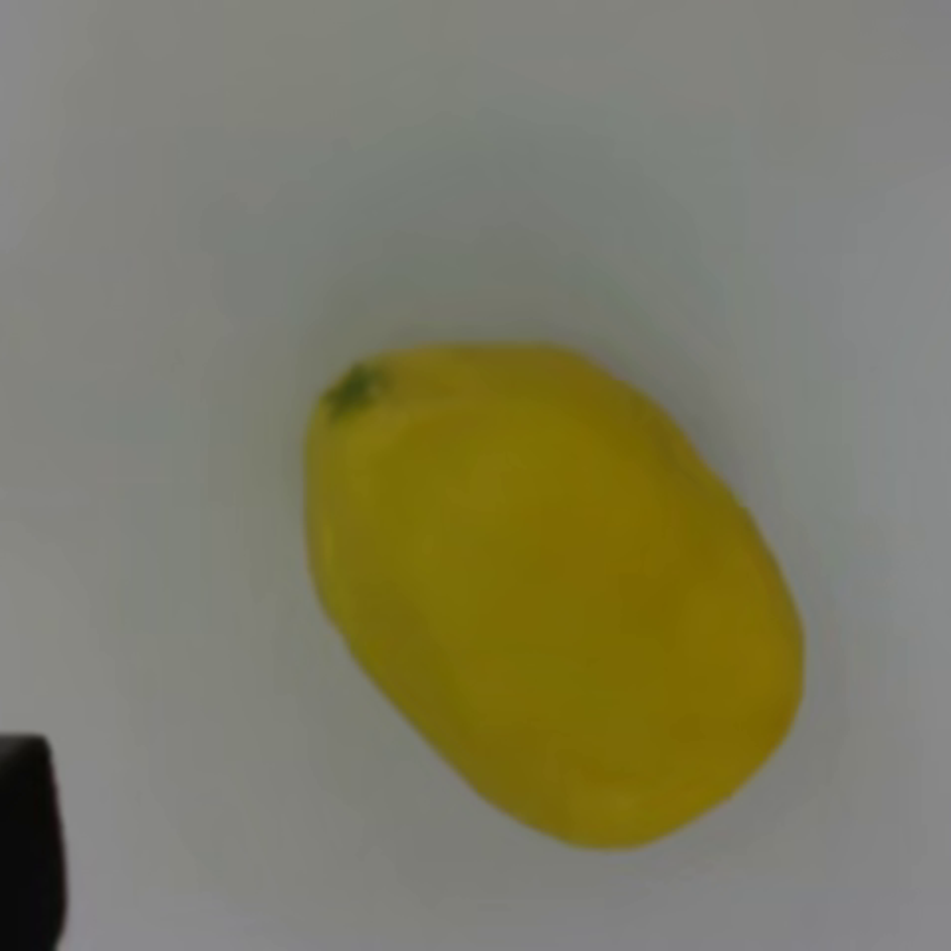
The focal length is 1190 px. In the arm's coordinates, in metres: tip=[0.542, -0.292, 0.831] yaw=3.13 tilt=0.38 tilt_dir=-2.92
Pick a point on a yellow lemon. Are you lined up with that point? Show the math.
Yellow lemon: at (537, 565)
Spot straight below the gripper: (372, 598)
Gap right in the picture ≈ 0.020 m
Gap up in the picture ≈ 0.005 m
Picture right, in the arm's axes = (cos(yaw), sin(yaw)) = (cos(3.13), sin(3.13)) = (-1.000, 0.012)
Picture up, in the arm's axes = (-sin(yaw), cos(yaw)) = (-0.012, -1.000)
Move = gap right × picture right + gap up × picture up = 0.020 × (-1.000, 0.012) + 0.005 × (-0.012, -1.000) = (-0.020, -0.005) m
New position = tip + move = (0.542, -0.292) + (-0.020, -0.005) = (0.522, -0.297) m
Distance to move = √((-0.020)² + (-0.005)²) = 0.021 m
Lined up (within 0.02 m)? 0.021 ≥ 0.02, so no
